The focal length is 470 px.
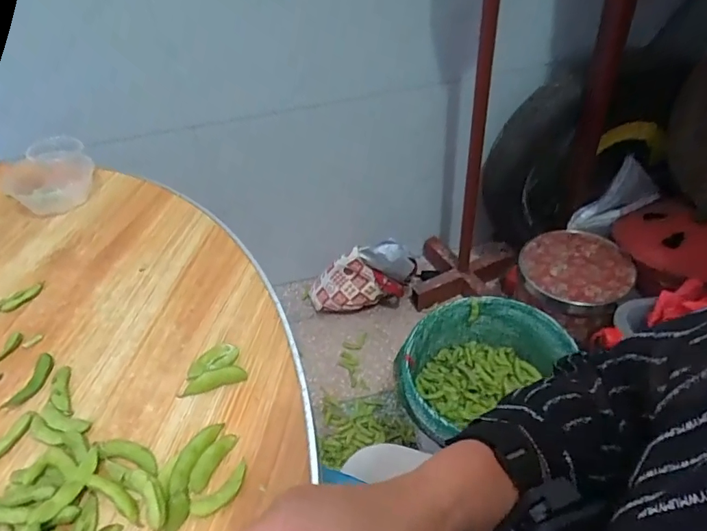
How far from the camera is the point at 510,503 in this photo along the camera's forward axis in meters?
0.26

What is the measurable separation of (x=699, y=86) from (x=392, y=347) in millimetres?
1008

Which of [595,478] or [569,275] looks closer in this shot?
[595,478]

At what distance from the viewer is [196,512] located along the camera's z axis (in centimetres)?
31.5

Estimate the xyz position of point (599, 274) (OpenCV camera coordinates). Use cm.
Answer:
(56.5, 2.2, 108.4)

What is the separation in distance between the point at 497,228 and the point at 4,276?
1420mm

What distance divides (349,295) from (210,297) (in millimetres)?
914

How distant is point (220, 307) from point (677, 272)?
99.2 cm

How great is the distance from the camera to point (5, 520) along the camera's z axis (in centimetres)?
32.4

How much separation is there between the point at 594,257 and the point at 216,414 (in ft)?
3.32

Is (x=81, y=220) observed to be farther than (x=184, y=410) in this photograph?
Yes

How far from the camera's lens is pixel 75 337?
17.87 inches

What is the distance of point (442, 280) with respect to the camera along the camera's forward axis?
1.40 meters

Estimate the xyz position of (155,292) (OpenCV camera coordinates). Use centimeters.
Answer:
(-20.5, 2.8, 48.6)

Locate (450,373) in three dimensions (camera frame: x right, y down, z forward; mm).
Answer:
(194, 216, 940)

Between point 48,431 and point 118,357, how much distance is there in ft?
0.26

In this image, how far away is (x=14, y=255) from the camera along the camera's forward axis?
1.846 feet

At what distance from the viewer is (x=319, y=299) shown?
1.42 meters

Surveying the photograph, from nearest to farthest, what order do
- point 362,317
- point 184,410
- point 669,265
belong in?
point 184,410, point 669,265, point 362,317

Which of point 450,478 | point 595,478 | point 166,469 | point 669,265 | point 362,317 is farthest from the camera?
point 362,317

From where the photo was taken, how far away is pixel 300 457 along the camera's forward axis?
34.5 centimetres

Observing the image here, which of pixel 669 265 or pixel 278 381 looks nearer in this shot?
pixel 278 381

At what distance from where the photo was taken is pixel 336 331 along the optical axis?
1411 millimetres
